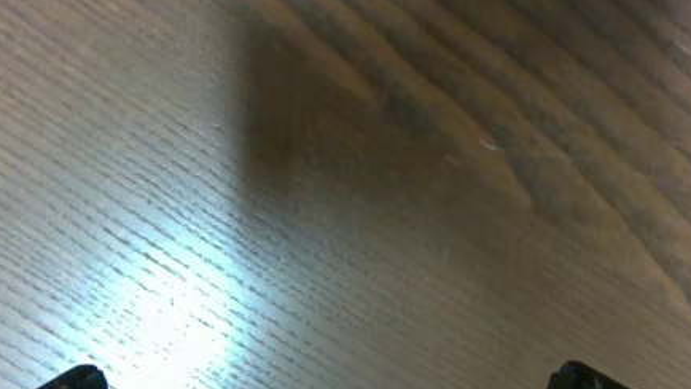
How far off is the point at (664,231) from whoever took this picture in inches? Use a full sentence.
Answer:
Looking through the camera, the point at (664,231) is about 7 in away.
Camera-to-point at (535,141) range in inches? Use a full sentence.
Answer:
The distance from the camera to the point at (535,141) comes out to 7 in.
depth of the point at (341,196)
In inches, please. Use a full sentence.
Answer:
The picture puts the point at (341,196) at a depth of 7 in.
